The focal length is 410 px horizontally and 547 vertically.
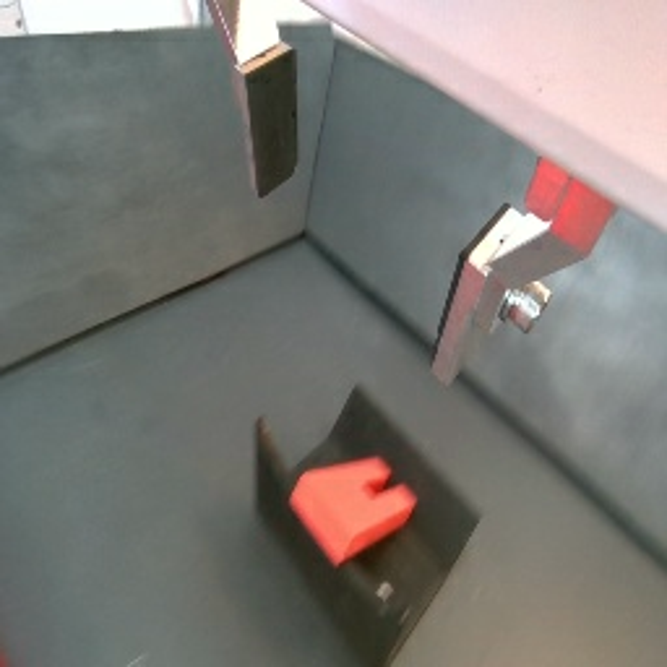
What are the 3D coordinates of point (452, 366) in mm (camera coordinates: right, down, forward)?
(39, 7, 126)

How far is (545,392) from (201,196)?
14.99 inches

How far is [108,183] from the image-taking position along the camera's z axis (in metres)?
0.40

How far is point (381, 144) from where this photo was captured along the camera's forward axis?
0.51 metres

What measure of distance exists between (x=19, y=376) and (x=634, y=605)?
0.51m

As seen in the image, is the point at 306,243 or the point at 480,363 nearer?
the point at 480,363

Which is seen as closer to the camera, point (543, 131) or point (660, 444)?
point (543, 131)

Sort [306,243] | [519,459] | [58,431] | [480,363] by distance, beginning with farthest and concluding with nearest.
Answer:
[306,243], [480,363], [519,459], [58,431]

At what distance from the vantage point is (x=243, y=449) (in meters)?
0.33

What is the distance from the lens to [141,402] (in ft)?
1.14

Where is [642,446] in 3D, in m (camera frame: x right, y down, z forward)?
(0.262, 0.069, 0.334)

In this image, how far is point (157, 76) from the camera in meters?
0.43

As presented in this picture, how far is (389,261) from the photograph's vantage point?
468mm

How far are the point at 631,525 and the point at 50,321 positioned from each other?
1.683 ft

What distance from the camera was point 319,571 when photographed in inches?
9.83

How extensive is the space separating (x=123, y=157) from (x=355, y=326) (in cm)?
27.0

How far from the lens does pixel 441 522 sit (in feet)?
0.95

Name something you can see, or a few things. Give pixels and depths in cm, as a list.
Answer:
- bar (347, 506): 23.4 cm
- fixture (425, 564): 28.6 cm
